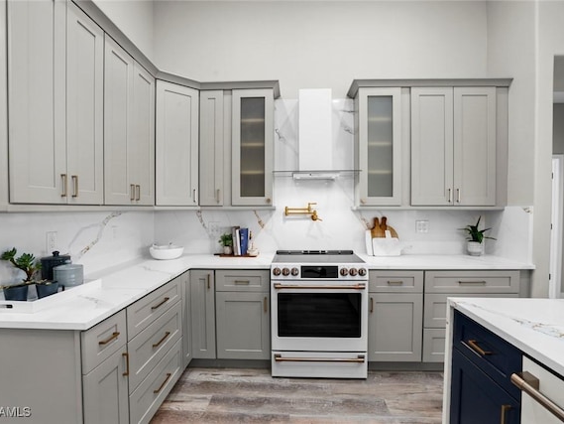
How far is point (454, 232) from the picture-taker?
10.9 feet

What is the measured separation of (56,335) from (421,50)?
377 centimetres

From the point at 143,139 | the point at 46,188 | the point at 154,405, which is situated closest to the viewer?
the point at 46,188

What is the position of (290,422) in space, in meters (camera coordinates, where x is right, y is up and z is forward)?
(0.06, -1.37, 2.15)

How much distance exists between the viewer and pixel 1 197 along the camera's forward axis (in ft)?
4.34

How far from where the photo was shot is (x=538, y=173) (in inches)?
104

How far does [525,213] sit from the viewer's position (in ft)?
8.99

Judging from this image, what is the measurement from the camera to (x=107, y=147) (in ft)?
6.62

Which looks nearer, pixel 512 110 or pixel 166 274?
pixel 166 274

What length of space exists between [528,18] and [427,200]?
1657mm

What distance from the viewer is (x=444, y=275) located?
8.90 feet

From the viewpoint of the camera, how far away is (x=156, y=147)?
107 inches

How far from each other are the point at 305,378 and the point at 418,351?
0.96m

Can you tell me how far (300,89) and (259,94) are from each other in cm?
40

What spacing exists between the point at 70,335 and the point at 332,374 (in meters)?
1.99

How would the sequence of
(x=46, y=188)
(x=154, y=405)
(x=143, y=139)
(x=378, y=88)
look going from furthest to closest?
1. (x=378, y=88)
2. (x=143, y=139)
3. (x=154, y=405)
4. (x=46, y=188)

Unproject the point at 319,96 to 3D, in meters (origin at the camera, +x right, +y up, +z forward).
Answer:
(0.34, 1.04, 2.98)

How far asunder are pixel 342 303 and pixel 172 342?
1.33 metres

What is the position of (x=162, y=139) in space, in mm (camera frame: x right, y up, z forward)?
(-1011, 610, 2766)

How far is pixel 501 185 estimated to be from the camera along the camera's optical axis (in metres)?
2.97

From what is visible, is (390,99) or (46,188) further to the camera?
(390,99)

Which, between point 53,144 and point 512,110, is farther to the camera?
point 512,110

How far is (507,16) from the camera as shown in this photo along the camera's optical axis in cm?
298
